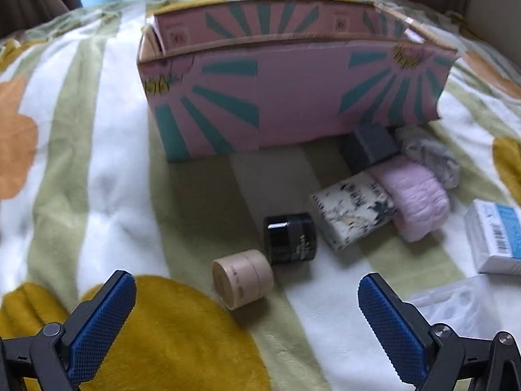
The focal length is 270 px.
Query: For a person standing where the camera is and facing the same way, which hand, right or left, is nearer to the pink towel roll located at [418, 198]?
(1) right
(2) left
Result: 1
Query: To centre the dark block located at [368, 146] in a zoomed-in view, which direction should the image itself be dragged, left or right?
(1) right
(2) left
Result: 2
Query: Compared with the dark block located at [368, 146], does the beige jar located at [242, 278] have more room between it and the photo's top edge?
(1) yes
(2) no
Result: 1
